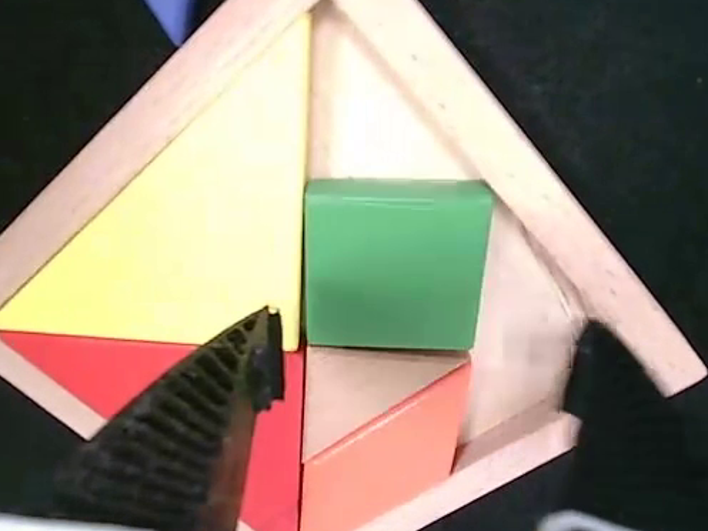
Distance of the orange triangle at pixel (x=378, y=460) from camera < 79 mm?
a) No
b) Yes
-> a) No
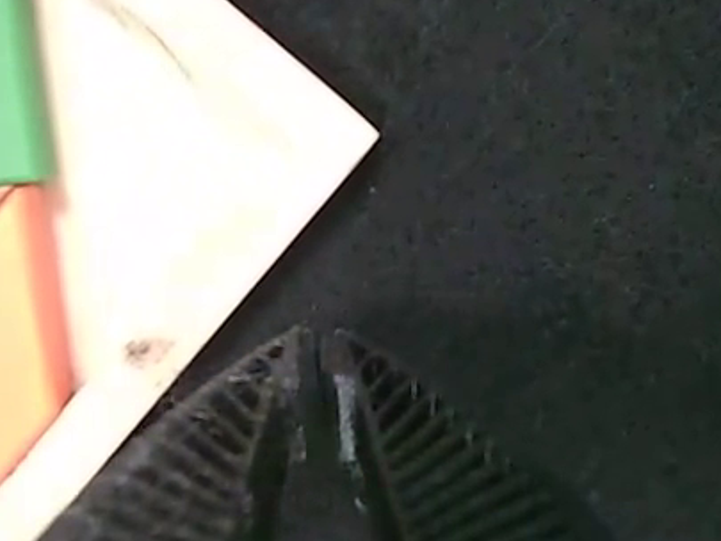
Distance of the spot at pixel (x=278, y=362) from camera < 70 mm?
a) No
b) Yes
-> a) No
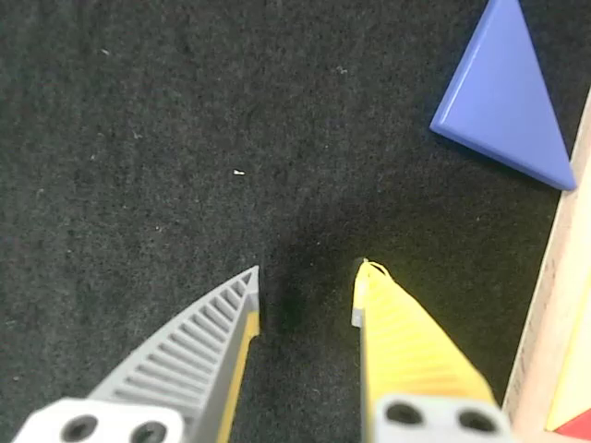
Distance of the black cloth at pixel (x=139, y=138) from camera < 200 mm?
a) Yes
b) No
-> a) Yes
